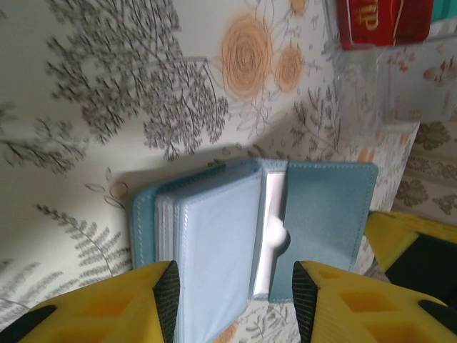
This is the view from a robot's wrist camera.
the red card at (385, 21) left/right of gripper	right
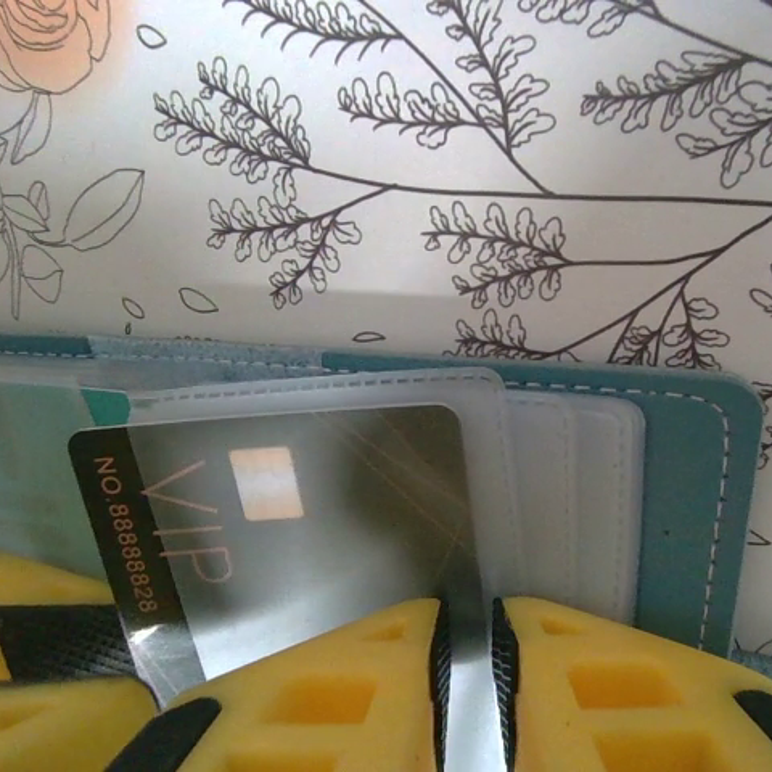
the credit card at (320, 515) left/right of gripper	left
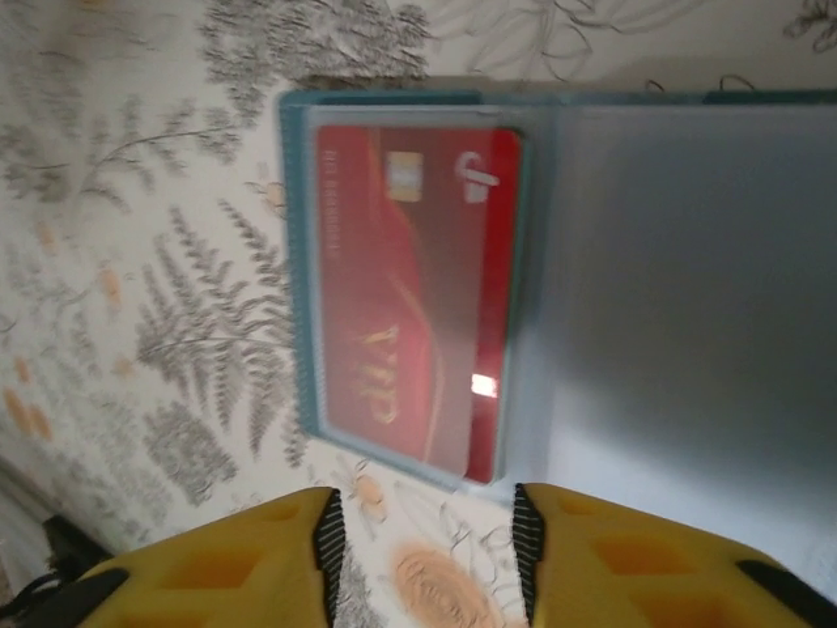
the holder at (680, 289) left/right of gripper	right
